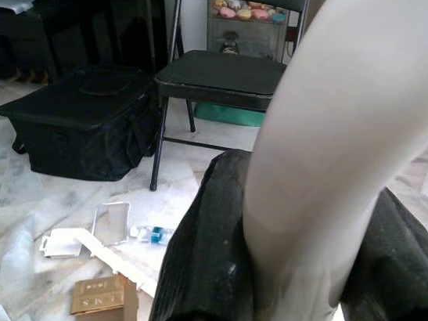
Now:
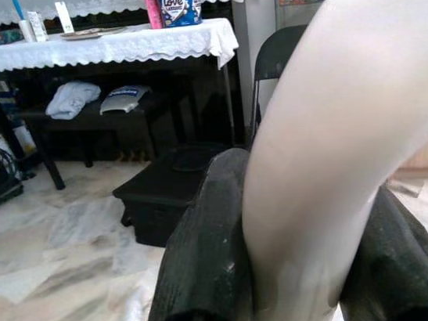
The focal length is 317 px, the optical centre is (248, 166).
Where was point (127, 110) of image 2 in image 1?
[16, 11]
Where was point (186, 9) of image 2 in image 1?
out of view
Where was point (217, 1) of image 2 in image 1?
out of view
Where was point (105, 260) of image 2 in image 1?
out of view
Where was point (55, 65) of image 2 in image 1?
out of view
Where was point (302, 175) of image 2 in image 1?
moved
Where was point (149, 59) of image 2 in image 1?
out of view
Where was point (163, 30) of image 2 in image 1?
out of view
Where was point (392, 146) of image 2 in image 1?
on the gripper
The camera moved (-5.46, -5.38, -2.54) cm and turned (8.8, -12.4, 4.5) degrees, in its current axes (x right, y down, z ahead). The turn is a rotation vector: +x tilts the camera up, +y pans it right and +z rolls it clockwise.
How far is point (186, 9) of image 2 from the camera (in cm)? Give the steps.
Same point in image 1: out of view, so can't triangulate
Depth by eye ~ 127.1 cm
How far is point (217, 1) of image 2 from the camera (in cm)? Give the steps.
Same point in image 1: out of view, so can't triangulate
Depth by eye ~ 141.3 cm
